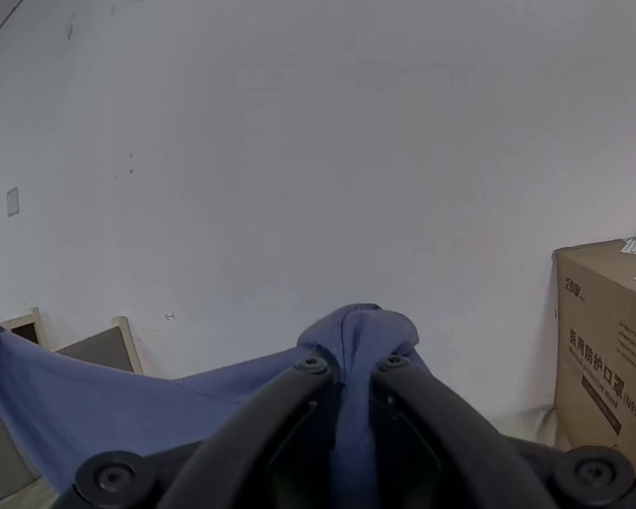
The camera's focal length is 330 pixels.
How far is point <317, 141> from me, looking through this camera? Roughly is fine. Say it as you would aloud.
eighty-eight centimetres
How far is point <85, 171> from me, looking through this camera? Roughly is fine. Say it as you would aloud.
one hundred twenty-one centimetres
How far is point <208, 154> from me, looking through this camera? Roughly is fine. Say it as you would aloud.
ninety-nine centimetres
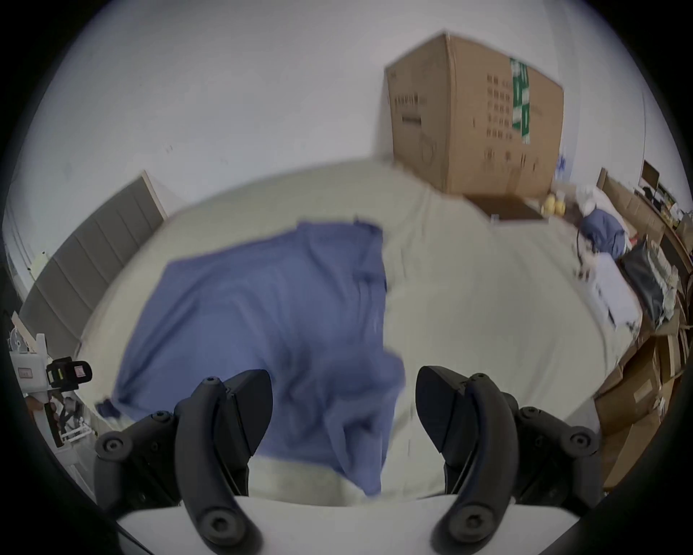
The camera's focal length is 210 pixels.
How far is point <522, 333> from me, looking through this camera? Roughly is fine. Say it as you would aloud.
twenty-two centimetres
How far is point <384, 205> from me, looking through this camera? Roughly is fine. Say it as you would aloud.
fifty-three centimetres
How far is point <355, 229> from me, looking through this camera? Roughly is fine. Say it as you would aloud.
forty-one centimetres
